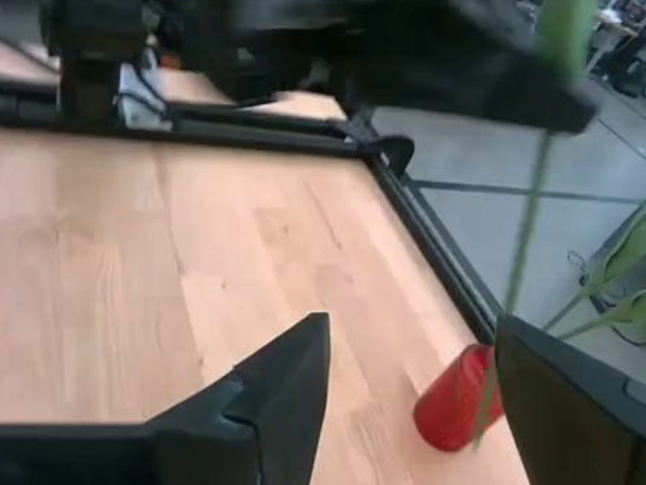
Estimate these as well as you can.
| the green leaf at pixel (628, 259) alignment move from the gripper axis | right: 17 centimetres, down: 6 centimetres |
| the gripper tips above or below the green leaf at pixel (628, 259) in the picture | below |
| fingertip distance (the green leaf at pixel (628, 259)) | 27 centimetres |
